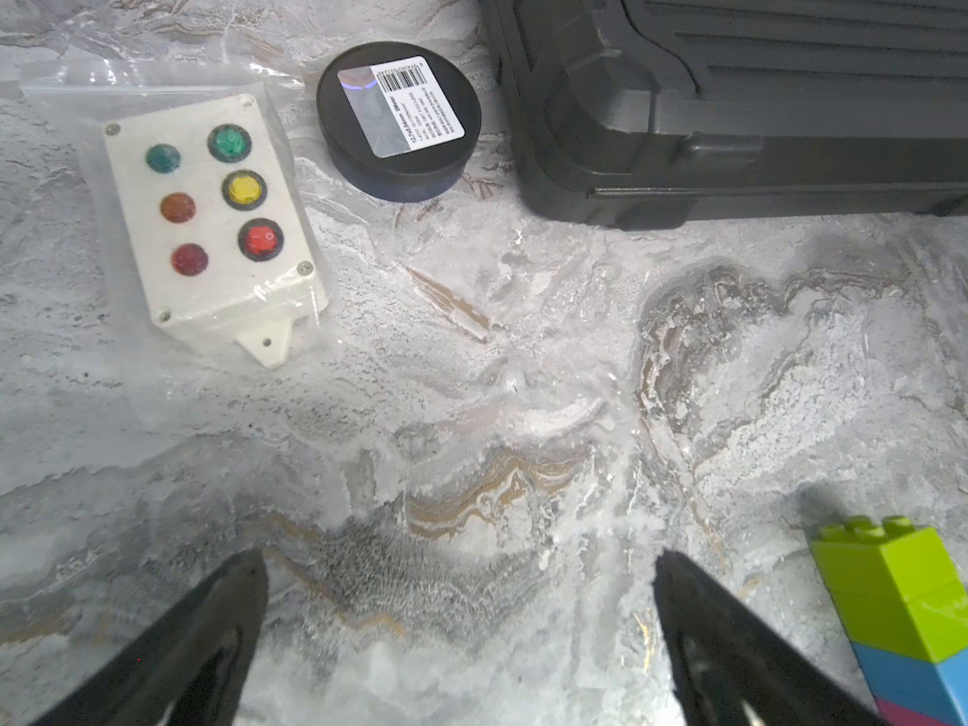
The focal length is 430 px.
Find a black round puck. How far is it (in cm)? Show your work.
Pixel: (398, 105)
Edges: (319, 121), (480, 121)
Size in the image = 480 - 319 = 161 px
Physical size ~ 8.0 cm
Depth = focal length * physical size / size in the image = 430 * 8.0 / 161 = 21.4 cm
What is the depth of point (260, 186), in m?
0.167
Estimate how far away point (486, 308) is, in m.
0.212
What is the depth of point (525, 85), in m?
0.206
